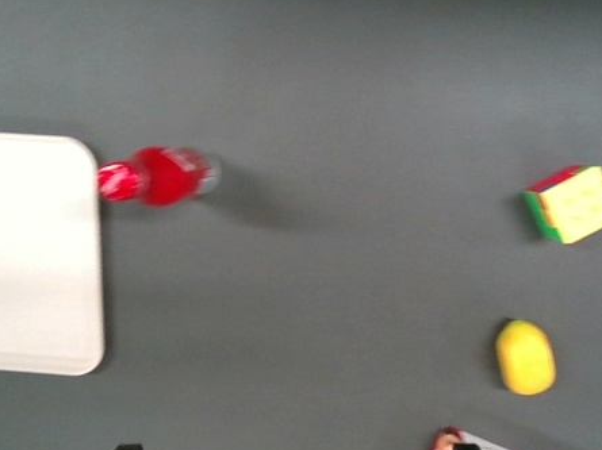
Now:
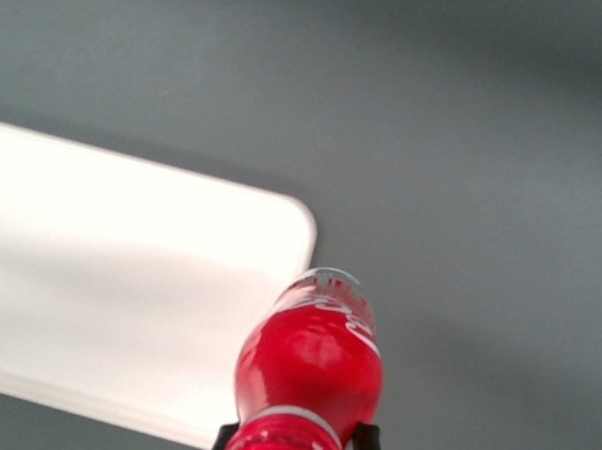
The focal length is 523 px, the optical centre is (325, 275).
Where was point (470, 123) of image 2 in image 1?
[206, 33]
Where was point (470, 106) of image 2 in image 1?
[202, 17]
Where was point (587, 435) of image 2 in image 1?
[382, 295]
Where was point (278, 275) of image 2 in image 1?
[77, 204]
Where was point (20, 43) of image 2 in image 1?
out of view
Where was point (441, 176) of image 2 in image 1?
[194, 86]
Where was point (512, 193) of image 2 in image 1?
[259, 89]
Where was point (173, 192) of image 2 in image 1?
out of view
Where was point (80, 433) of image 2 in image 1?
out of view
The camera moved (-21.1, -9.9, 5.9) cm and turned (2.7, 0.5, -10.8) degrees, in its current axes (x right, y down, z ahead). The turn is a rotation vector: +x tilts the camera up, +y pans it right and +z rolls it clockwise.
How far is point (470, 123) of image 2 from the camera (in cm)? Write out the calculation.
Match in image 1: (206, 33)
Lens distortion: small
With the camera's turn undone = (206, 33) rotated by (-2.7, -0.5, 10.8) degrees = (248, 44)
Parallax in x = 248 - 470 = -222 px
Pixels from centre = 248 - 325 = -77 px
Depth = (focal length * move right - pixels from centre * move ahead) / parallax = (523 * (-21.1) - (-77) * 5.9) / (-222) = (-11035.3 - (-454.3)) / (-222) = -10581 / (-222) = 47.7 cm
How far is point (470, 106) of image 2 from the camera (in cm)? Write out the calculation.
Match in image 1: (202, 17)
Lens distortion: small
With the camera's turn undone = (202, 17) rotated by (-2.7, -0.5, 10.8) degrees = (247, 28)
Parallax in x = 247 - 470 = -223 px
Pixels from centre = 247 - 325 = -78 px
Depth = (focal length * move right - pixels from centre * move ahead) / parallax = (523 * (-21.1) - (-78) * 5.9) / (-223) = (-11035.3 - (-460.2)) / (-223) = -10575.1 / (-223) = 47.4 cm
